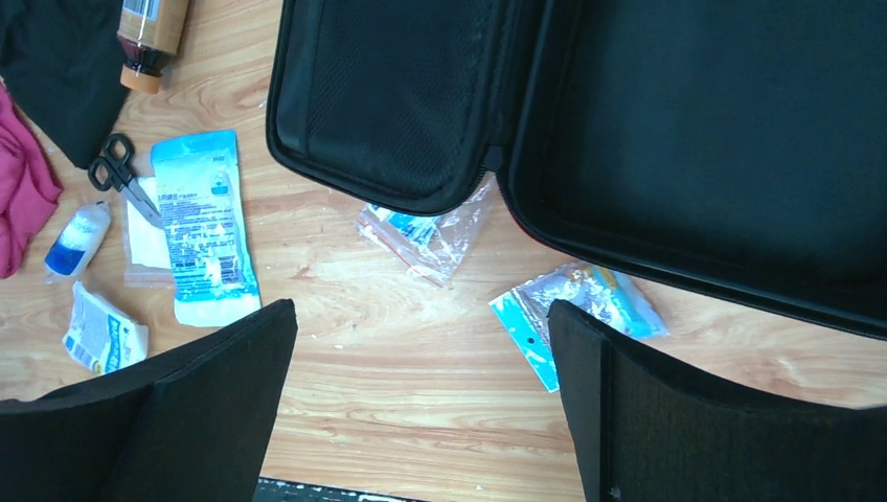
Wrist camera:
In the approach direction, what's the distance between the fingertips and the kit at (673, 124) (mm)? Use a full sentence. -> Moving straight along its axis, the tool tip reaches the level of the kit at (673, 124) after 154 mm.
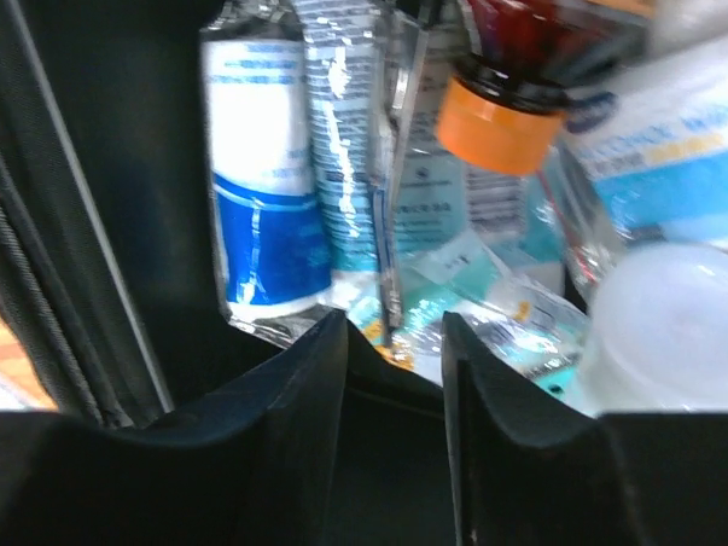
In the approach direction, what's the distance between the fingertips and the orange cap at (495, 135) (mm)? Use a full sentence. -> Moving straight along its axis, the tool tip reaches the level of the orange cap at (495, 135) after 16 mm.
